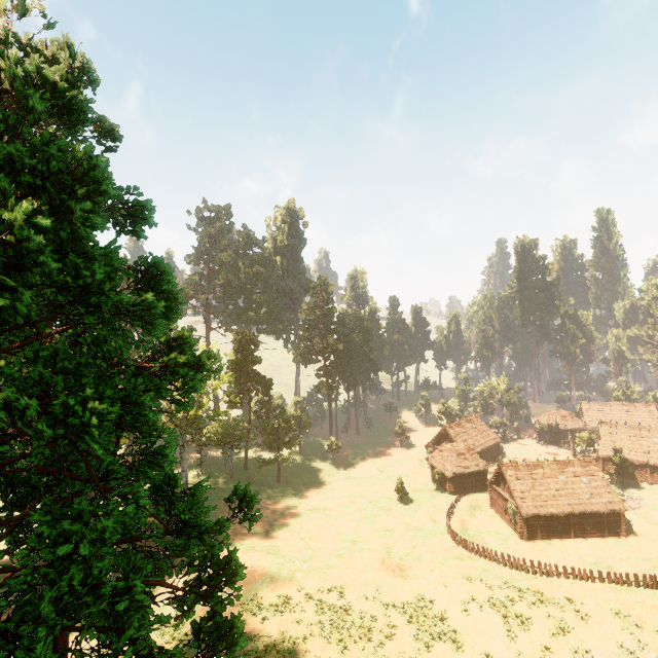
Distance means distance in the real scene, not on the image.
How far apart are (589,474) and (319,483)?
126ft

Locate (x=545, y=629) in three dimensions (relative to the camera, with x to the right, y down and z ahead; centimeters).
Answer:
(1587, 2205, 2412)

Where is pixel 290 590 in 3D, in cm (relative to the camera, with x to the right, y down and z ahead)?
(-363, 2467, 3102)

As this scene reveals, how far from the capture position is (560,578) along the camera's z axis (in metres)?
29.3

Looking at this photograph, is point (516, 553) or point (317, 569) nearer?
point (317, 569)

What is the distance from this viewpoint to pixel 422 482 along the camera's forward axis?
5494 cm

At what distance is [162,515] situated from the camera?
1416cm

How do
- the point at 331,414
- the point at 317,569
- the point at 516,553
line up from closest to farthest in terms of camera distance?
1. the point at 317,569
2. the point at 516,553
3. the point at 331,414

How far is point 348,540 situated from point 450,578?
13145mm

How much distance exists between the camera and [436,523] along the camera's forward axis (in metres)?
42.0

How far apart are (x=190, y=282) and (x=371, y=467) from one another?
55.0 metres

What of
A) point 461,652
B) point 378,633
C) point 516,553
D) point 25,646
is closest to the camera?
point 25,646

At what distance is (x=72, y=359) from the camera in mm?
7273

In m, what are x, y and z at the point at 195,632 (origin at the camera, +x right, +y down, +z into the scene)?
(-2.86, 6.54, 7.08)

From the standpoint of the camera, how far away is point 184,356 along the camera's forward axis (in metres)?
13.3

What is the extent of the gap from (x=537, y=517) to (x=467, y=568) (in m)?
14.3

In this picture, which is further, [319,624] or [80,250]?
[319,624]

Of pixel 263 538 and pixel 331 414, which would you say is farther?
pixel 331 414

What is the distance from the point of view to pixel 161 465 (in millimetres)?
7973

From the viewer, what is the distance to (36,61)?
6.93 metres

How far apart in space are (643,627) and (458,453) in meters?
28.4

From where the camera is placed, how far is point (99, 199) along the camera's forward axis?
6.73 m

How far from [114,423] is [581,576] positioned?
3927 cm
